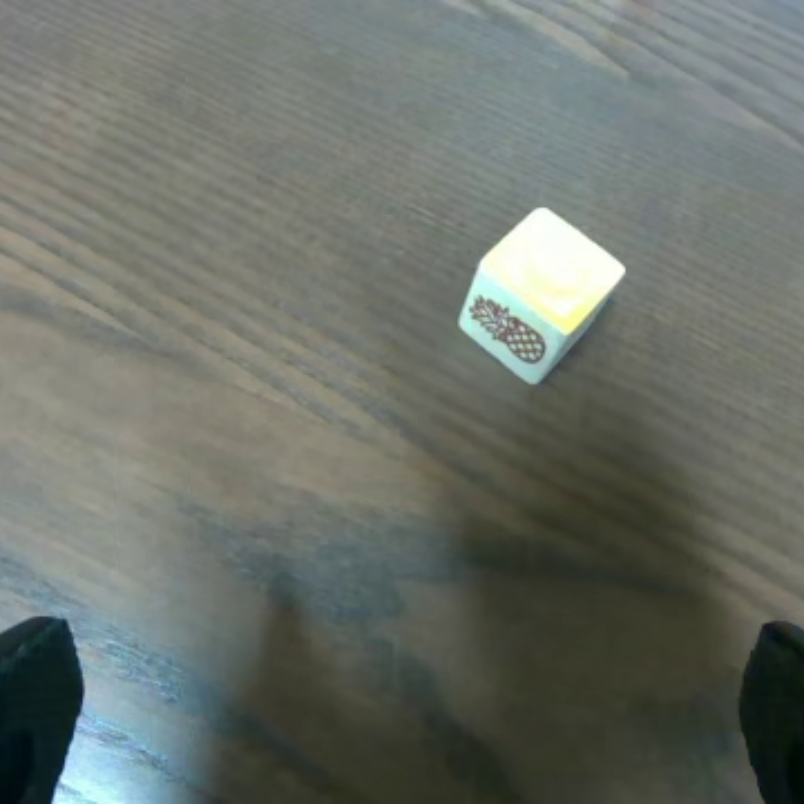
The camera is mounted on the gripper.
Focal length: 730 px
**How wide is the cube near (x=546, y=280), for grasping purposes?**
around 0.031 m

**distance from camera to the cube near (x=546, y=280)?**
around 0.183 m

